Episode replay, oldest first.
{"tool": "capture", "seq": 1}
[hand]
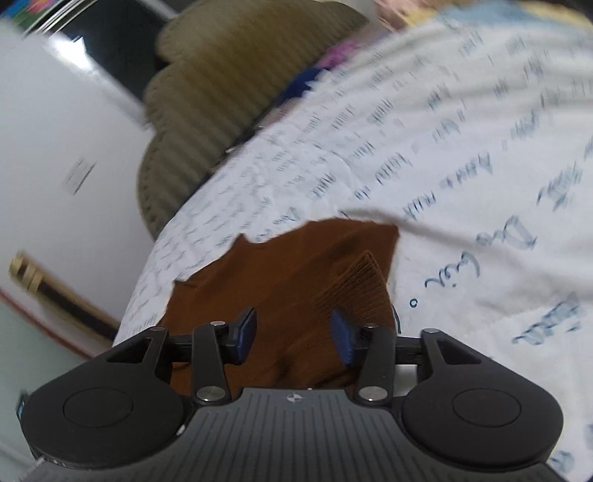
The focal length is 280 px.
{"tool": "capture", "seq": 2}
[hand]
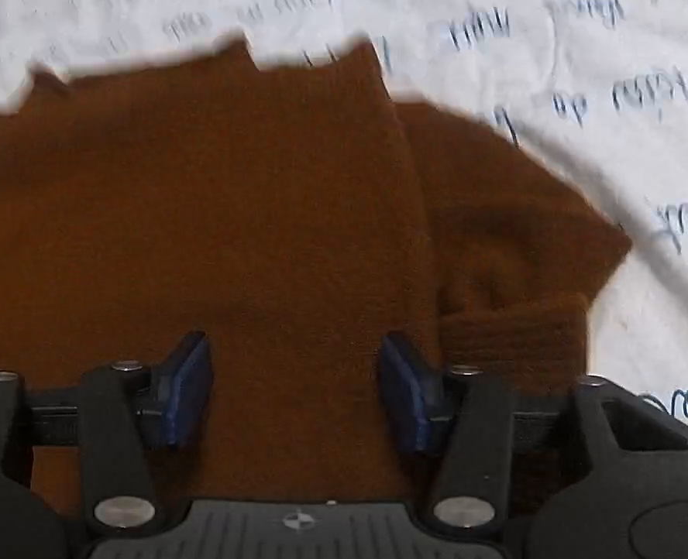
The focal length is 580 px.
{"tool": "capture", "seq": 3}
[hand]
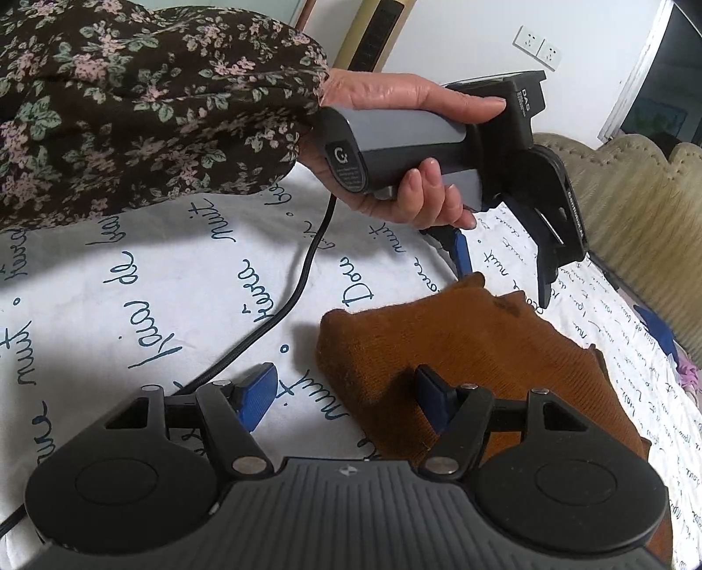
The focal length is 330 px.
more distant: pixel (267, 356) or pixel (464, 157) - Pixel (464, 157).
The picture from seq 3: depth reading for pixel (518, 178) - 20.3 cm.
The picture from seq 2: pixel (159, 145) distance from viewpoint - 26.0 cm.
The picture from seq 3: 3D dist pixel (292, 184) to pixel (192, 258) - 13.5 cm.
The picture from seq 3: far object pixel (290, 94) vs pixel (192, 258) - Pixel (192, 258).
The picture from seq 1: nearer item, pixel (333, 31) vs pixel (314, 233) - Pixel (314, 233).
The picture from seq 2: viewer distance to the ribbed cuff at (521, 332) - 13.6 cm.
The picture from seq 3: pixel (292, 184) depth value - 28.6 cm.
